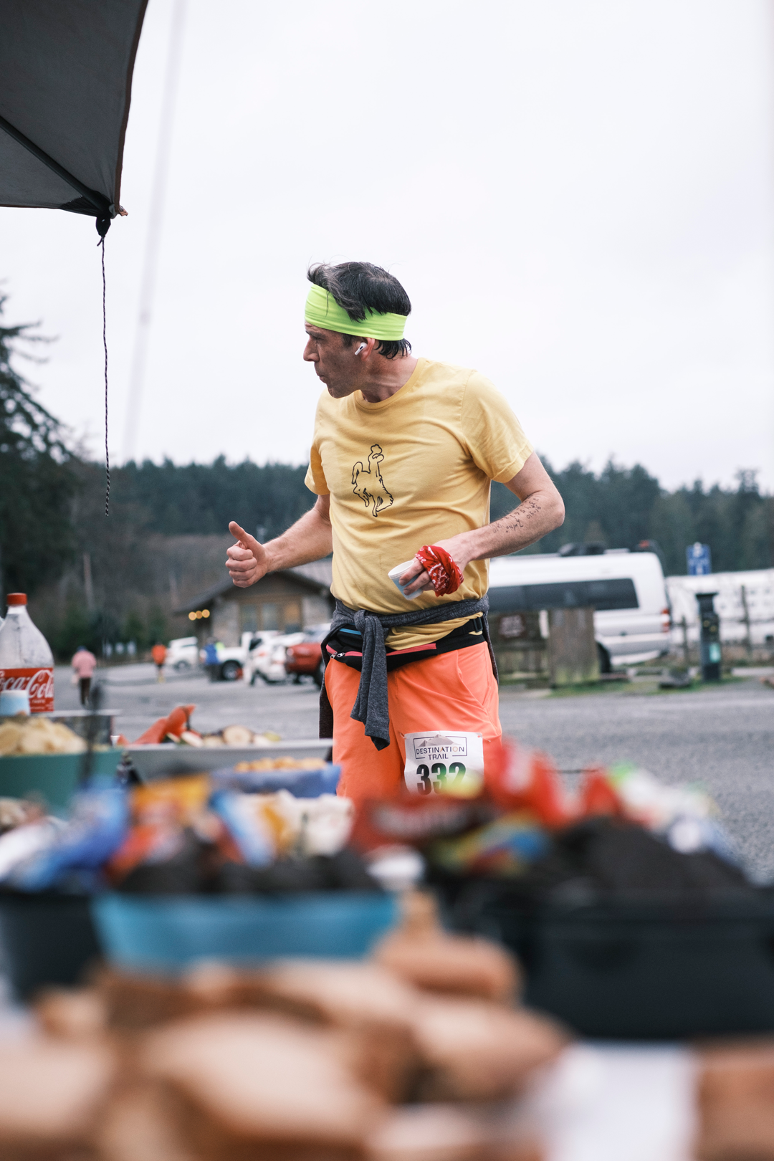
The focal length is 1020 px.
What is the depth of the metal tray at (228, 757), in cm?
190.5
